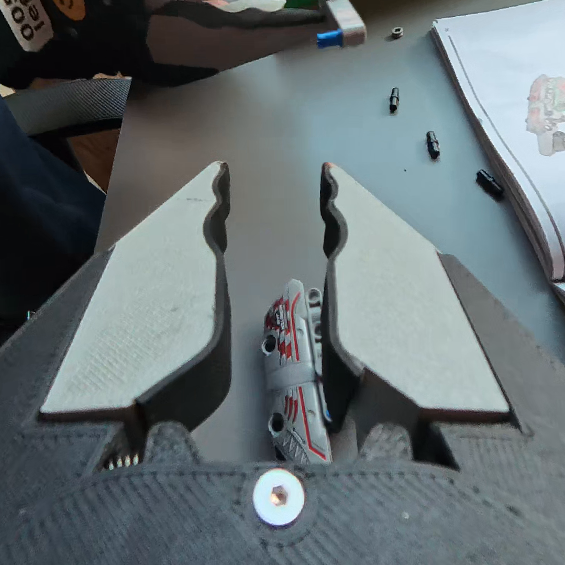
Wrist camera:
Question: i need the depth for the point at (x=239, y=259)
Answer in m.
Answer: 0.23 metres

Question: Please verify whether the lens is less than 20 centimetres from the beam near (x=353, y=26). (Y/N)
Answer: Y

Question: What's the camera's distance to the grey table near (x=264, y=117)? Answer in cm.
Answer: 27 centimetres

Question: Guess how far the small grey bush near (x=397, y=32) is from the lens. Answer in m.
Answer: 0.27 metres

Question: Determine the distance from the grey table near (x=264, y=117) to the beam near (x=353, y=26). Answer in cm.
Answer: 15 centimetres

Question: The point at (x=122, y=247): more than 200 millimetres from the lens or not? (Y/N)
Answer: N

